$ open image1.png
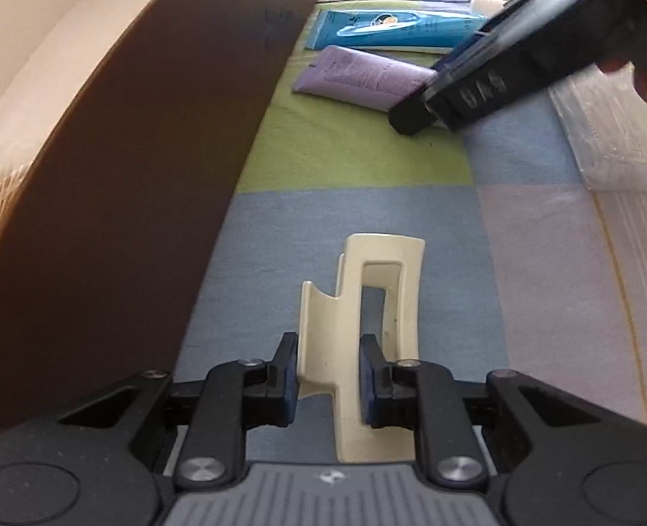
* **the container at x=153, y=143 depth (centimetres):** 13.1
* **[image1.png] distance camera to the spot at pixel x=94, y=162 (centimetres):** 10.3
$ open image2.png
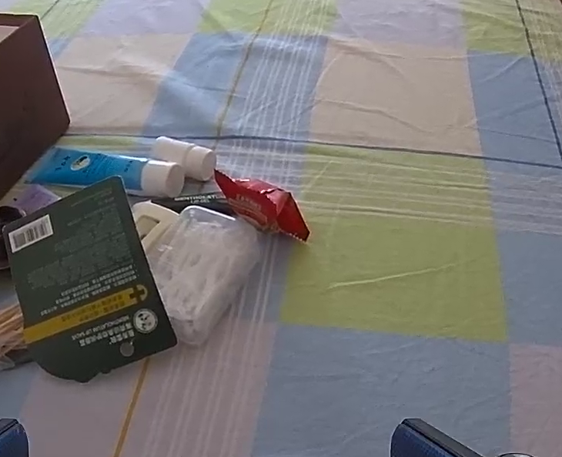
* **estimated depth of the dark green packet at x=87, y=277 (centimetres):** 32.8
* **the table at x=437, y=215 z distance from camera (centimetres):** 41.5
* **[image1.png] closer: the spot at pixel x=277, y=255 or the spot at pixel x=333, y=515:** spot at pixel x=333, y=515
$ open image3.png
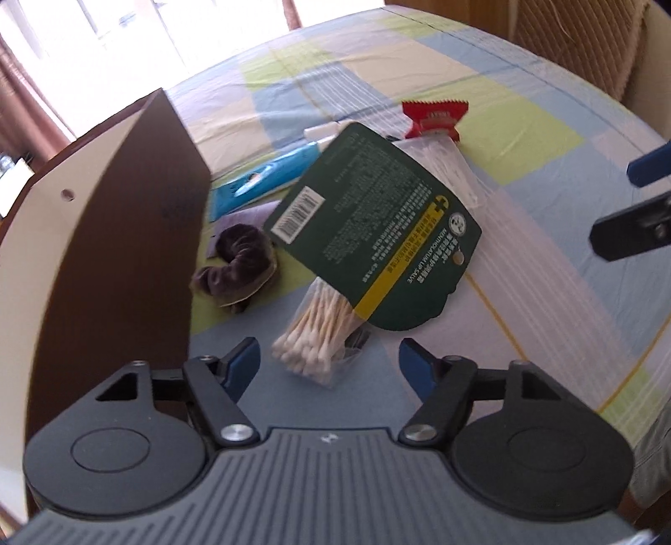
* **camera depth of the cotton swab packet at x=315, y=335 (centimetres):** 16.3
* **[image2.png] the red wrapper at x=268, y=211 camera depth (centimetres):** 35.9
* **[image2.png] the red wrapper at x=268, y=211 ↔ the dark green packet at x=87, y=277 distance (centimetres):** 11.8
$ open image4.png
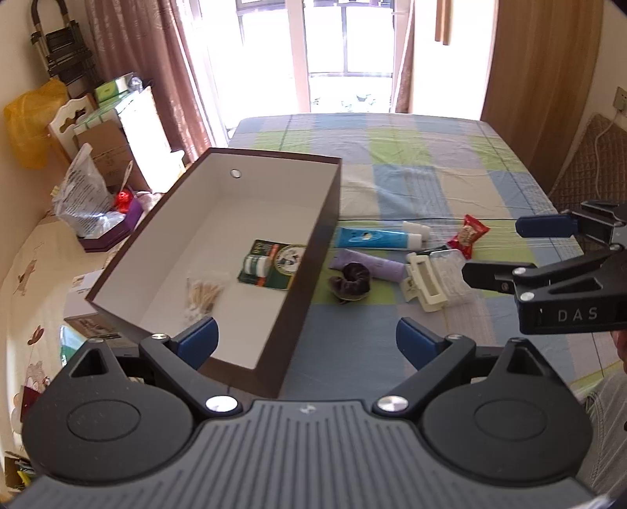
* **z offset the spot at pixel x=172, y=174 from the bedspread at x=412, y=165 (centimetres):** 74.2
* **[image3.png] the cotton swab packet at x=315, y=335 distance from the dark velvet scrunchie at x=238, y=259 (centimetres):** 6.8
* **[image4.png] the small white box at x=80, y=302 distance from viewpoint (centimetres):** 53.1
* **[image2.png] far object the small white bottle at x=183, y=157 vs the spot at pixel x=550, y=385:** small white bottle at x=183, y=157
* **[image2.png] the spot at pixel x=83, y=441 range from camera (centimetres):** 30.2
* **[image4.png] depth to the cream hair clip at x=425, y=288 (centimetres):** 38.0
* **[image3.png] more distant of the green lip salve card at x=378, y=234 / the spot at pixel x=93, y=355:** green lip salve card at x=378, y=234
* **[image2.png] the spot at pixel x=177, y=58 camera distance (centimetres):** 56.7
